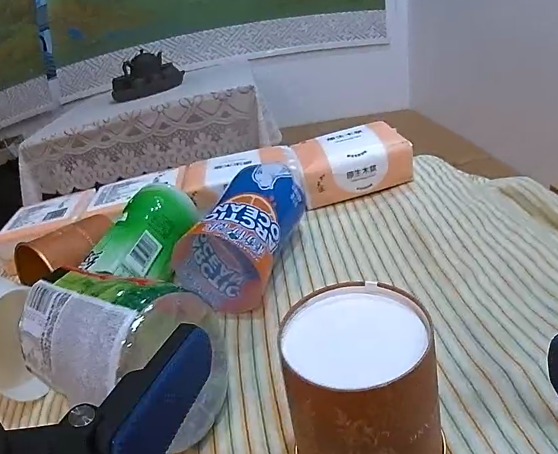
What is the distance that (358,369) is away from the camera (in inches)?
4.81

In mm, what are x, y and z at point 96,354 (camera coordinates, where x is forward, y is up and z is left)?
(155, -52, 79)

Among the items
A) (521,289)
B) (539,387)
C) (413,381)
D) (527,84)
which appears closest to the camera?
(413,381)

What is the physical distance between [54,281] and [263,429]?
13.8cm

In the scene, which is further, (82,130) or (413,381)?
(82,130)

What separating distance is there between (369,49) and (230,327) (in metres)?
1.685

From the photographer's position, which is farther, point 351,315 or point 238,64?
point 238,64

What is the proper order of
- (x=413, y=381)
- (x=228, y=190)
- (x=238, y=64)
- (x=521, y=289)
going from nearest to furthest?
(x=413, y=381) < (x=521, y=289) < (x=228, y=190) < (x=238, y=64)

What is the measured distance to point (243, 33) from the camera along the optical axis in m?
1.586

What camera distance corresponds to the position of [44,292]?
19.7 cm

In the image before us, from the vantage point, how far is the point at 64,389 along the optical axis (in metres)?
0.167

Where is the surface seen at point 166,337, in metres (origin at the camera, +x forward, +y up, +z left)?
(0.174, -0.048, 0.052)

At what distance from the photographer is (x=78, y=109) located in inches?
52.30

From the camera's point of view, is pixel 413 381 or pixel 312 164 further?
pixel 312 164

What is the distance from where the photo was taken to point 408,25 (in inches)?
63.38

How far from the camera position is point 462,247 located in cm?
29.6

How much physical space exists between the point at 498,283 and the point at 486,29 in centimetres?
114.4

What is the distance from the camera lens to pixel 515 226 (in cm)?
30.0

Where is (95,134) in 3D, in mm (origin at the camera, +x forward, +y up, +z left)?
(1021, 236, 512)

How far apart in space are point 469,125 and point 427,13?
0.523m

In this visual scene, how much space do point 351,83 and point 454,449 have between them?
5.766 ft

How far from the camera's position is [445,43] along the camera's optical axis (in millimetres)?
1337

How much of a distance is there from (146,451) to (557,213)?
0.392 metres
